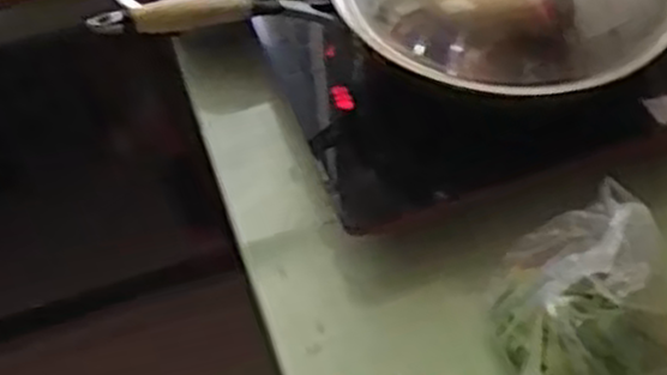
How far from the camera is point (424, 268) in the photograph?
83.7 centimetres

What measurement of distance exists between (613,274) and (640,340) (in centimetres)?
5.7

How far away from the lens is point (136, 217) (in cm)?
157.7

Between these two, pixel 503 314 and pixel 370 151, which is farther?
pixel 370 151

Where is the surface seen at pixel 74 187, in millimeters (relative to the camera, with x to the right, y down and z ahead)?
(-411, 1, 1560)

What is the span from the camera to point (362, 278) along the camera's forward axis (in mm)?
844

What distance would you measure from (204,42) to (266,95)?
8.9 centimetres

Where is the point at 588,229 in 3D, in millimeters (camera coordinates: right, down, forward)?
(220, 36, 773)

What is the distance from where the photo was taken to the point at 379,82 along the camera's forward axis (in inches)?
37.70

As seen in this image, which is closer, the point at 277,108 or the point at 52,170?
the point at 277,108

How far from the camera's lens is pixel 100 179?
1.559 m

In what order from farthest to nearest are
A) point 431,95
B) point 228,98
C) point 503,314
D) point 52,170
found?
point 52,170 → point 228,98 → point 431,95 → point 503,314

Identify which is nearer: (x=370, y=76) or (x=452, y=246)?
(x=452, y=246)

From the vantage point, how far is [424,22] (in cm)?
85.3

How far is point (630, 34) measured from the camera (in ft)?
2.666

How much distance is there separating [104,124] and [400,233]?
0.809 m

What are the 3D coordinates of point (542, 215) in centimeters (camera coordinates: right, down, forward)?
(18.9, 2.5, 81.7)

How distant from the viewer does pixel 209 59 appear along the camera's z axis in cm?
104.9

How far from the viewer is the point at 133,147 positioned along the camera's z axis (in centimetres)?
153.3

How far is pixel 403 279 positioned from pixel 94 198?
0.853 meters

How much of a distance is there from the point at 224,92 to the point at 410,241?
31.7cm

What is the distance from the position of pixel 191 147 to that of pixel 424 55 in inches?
30.15

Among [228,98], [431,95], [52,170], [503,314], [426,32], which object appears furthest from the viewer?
[52,170]
